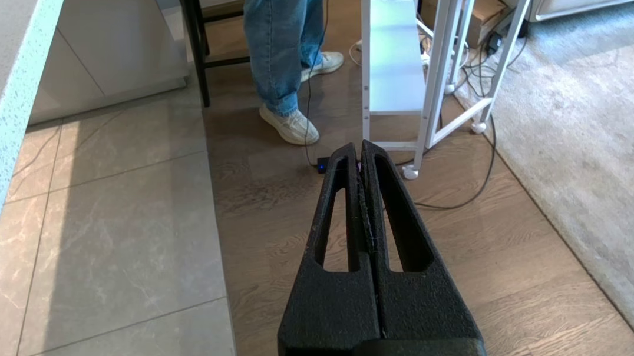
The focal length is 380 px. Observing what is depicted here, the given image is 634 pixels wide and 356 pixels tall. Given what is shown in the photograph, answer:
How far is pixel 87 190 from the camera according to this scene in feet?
4.598

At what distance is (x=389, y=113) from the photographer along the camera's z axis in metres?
1.102

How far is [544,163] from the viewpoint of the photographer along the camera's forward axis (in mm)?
1302

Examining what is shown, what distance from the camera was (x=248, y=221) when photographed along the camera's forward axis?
126.7cm

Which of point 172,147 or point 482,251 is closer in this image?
point 482,251

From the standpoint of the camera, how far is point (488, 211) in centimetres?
122.6

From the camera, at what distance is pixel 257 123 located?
153.2 centimetres

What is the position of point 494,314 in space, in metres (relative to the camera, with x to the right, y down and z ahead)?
(0.493, 0.379, 1.048)

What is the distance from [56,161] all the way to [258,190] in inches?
32.76

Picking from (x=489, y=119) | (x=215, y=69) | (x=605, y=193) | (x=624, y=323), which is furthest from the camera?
(x=215, y=69)

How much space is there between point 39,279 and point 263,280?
27.88 inches

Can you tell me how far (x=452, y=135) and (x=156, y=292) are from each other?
44.78 inches

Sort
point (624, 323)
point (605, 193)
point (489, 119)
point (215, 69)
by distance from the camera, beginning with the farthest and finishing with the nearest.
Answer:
point (215, 69) > point (489, 119) > point (605, 193) > point (624, 323)

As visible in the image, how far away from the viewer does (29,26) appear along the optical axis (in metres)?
0.333

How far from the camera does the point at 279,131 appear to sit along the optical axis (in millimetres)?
1463

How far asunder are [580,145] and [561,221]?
0.344 metres

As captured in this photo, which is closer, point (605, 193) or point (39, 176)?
point (605, 193)

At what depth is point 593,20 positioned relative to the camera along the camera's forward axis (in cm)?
173.5

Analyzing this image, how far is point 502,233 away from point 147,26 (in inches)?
56.47

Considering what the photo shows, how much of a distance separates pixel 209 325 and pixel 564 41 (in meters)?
1.835

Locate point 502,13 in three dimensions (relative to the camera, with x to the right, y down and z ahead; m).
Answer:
(0.809, -0.717, 1.636)

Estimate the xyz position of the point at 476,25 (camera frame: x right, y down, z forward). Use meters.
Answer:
(0.688, -0.655, 1.616)
